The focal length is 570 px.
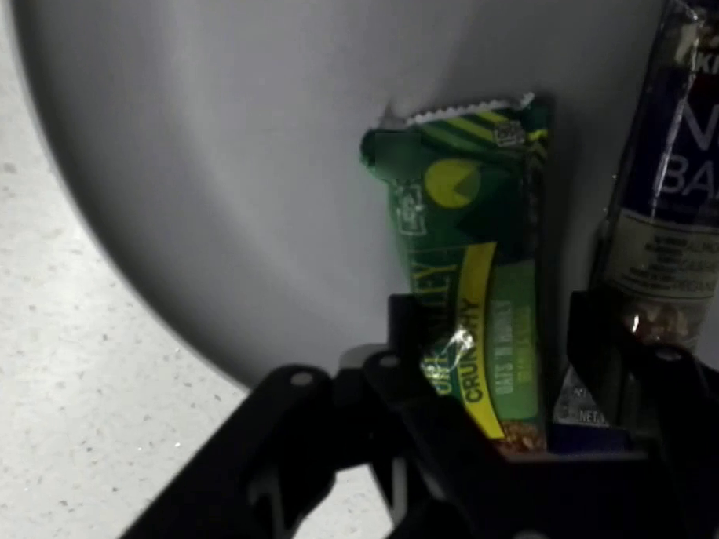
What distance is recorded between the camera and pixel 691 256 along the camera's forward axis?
15.7 centimetres

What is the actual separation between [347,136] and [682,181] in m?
0.09

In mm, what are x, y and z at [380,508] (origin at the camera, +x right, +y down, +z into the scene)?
(9, 98, 235)

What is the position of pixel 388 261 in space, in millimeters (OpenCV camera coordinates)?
(9, -3, 182)

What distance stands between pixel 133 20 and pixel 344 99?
56 millimetres

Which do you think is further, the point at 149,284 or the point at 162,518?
the point at 149,284

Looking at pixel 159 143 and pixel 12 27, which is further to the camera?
pixel 159 143

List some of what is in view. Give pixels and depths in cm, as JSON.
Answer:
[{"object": "green granola bar", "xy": [472, 218], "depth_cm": 14.8}, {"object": "dark blue nut bar", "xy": [698, 162], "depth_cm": 14.7}, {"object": "grey plate", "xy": [219, 172], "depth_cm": 16.8}]

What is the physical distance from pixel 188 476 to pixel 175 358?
0.12 m

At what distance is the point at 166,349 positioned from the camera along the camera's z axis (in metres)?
0.20

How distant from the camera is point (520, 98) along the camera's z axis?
0.16m

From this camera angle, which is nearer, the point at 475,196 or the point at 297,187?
the point at 475,196

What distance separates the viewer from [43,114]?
148mm

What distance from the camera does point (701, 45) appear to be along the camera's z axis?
14.0 cm

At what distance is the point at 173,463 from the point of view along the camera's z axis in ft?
0.73

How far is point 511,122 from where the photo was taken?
0.15 m

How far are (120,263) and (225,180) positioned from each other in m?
0.04

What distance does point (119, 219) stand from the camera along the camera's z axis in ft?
0.54
